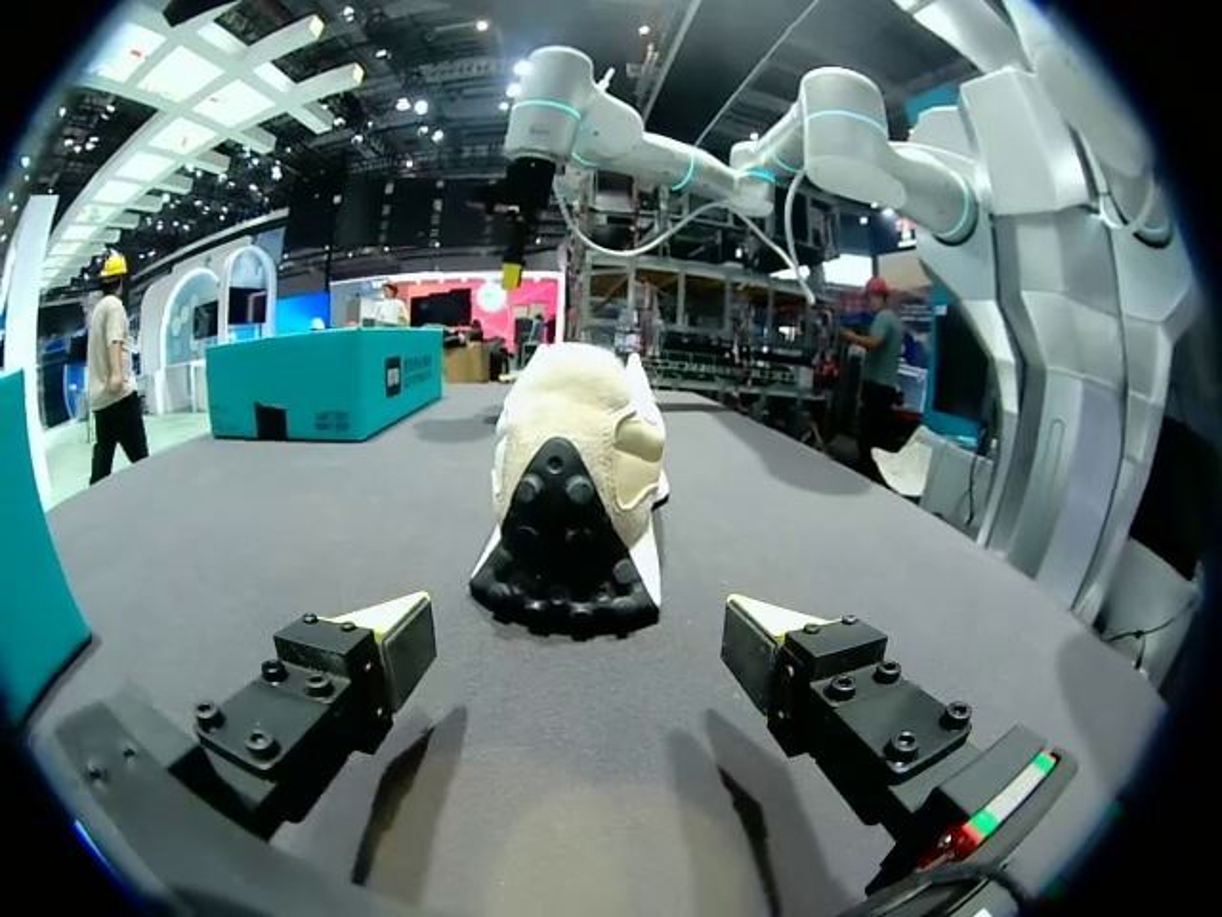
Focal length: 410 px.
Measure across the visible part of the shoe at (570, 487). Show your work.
Actual size ≈ 12.0 cm
Edge pixels: (563, 630), (579, 344)
Size in the image = √((579 − 563)² + (630 − 344)²) = 286 px
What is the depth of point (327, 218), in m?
4.20
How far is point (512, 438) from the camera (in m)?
0.16
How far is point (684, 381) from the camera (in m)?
2.54
